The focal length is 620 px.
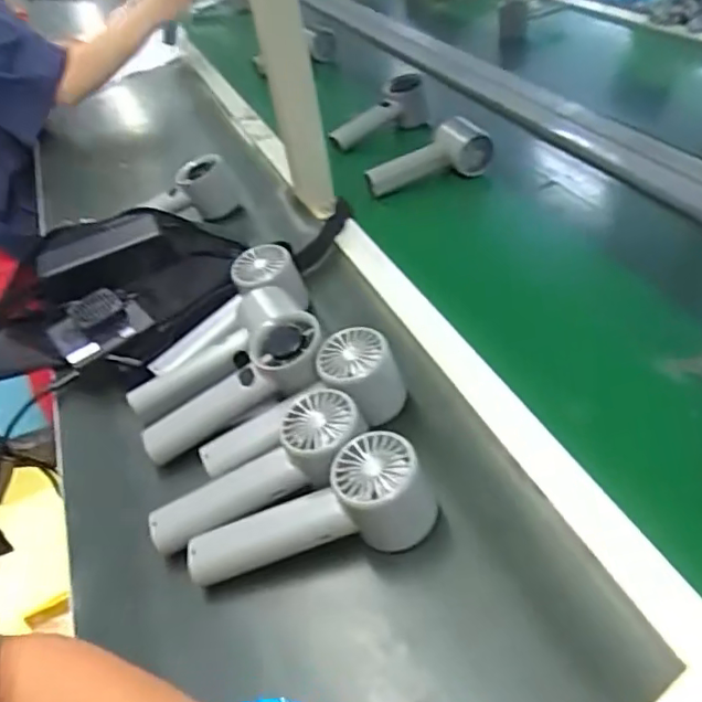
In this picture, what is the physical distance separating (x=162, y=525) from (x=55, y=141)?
3.258 ft

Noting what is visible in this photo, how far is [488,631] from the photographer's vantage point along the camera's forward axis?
0.353 m

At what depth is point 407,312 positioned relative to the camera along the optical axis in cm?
56.6

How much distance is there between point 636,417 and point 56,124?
1134 millimetres

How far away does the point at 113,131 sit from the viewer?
114.4 cm

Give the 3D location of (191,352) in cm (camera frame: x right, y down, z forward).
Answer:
(-13.5, 0.1, 53.9)

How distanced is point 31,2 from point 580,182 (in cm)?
220.7

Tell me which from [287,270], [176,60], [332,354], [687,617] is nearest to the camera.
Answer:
[687,617]

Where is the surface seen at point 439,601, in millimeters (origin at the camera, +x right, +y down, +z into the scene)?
(54, 152, 374)

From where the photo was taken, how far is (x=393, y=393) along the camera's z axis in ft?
1.591

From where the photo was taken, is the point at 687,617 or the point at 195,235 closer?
the point at 687,617

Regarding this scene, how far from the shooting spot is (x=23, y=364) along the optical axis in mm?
613

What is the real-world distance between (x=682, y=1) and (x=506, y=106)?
50.1 cm

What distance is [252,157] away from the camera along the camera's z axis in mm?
858

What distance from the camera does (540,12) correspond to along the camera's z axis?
1139 mm

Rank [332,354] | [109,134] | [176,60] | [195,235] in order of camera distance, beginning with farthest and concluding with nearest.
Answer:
[176,60], [109,134], [195,235], [332,354]

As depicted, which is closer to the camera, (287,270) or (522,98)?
(287,270)

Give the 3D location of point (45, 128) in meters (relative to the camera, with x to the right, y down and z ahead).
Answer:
(-0.556, -0.408, 1.166)

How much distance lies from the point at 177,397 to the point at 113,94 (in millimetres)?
946

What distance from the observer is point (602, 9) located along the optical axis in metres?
1.128

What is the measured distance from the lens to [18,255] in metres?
1.297

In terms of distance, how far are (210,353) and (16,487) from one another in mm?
572

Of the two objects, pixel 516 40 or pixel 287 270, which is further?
pixel 516 40
